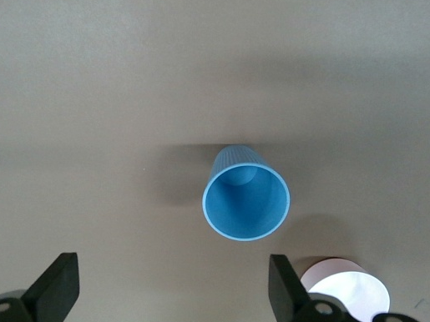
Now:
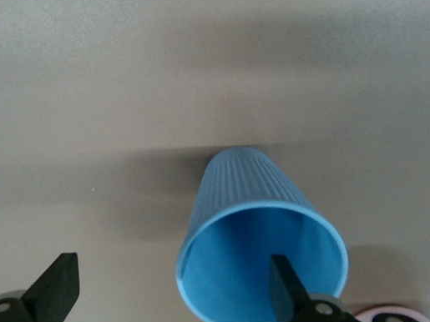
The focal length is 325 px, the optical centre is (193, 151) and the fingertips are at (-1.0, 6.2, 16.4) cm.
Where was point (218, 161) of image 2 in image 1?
[222, 151]
